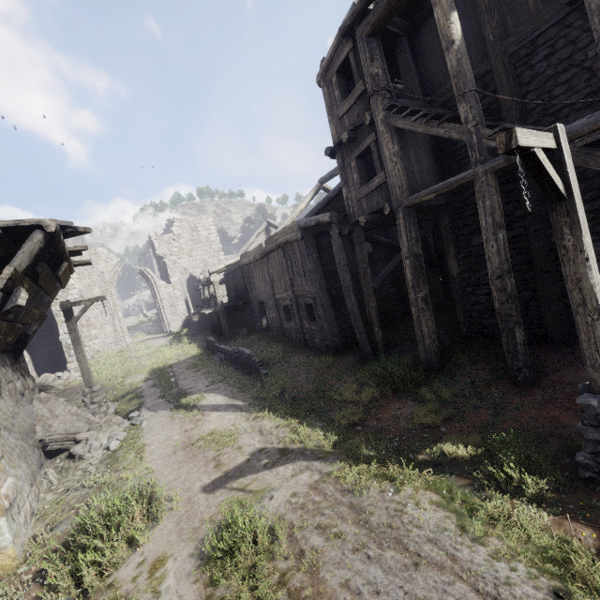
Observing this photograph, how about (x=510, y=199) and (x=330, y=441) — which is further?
(x=510, y=199)

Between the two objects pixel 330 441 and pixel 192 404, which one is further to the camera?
pixel 192 404

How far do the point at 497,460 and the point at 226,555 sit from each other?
14.1 ft

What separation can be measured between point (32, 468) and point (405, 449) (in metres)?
8.91

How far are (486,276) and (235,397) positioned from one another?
895 cm

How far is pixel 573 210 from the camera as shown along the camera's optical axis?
3.79 m

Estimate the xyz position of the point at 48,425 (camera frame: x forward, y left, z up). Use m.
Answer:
(9.10, 7.64, -3.80)

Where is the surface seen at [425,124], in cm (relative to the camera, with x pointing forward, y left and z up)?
(763, -318, 447)

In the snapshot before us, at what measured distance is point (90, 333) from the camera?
84.7 feet

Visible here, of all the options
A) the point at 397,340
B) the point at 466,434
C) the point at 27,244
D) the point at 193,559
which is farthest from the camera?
the point at 397,340

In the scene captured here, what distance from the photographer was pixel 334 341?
41.9ft

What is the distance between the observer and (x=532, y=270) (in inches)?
325

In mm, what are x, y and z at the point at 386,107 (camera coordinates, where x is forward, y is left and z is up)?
(8367, -2419, 5373)

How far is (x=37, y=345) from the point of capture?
24.1 m

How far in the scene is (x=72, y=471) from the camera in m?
8.30

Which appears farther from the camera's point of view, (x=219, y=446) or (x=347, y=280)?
(x=347, y=280)

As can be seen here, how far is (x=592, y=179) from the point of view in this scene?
6.84m

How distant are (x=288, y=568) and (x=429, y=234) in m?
16.2

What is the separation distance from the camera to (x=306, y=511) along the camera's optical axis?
4809 mm

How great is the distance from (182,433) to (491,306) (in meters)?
10.0

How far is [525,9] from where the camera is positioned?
714cm

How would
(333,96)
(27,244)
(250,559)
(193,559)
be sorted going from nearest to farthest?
(250,559) < (193,559) < (27,244) < (333,96)

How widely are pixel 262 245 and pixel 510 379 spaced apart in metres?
13.4
